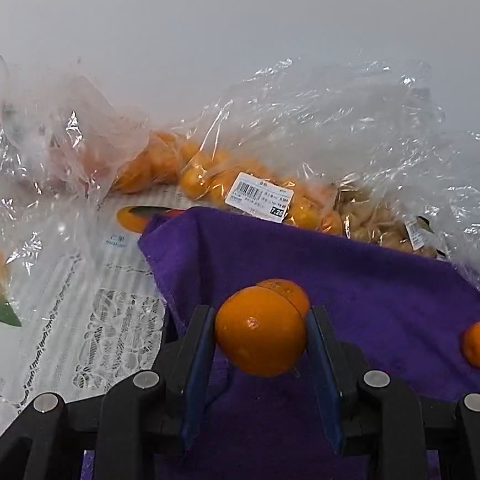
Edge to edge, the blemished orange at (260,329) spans 1.2 in.
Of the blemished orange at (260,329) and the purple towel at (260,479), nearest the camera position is the blemished orange.
